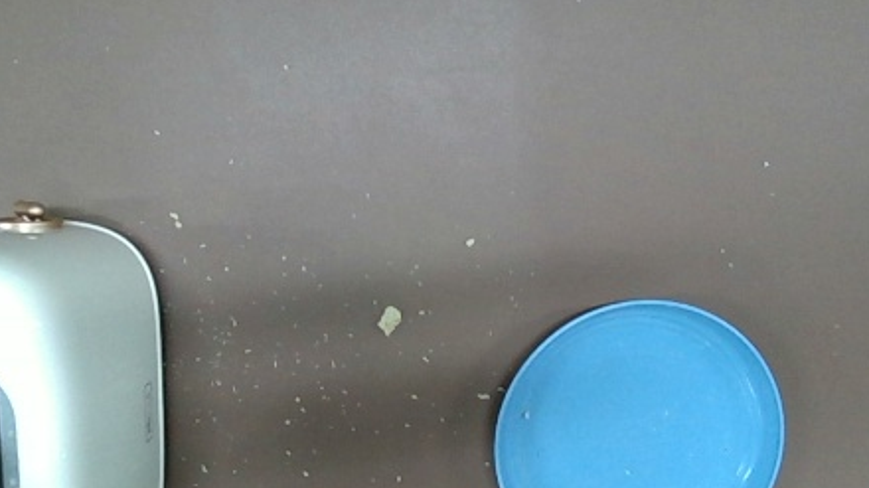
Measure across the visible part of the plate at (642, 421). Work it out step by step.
Actual size ≈ 19.6 cm
Edges: (496, 439), (783, 439)
Size in pixels = 783 - 496 = 287 px
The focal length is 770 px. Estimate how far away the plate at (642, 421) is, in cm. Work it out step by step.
Distance = focal length × actual size / size in pixels = 770 × 19.6 / 287 = 52.6 cm
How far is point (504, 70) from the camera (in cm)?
49.6
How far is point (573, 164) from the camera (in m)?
0.51
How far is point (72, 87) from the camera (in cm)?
48.7
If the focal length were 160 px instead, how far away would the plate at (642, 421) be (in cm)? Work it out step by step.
Distance = focal length × actual size / size in pixels = 160 × 19.6 / 287 = 10.9 cm
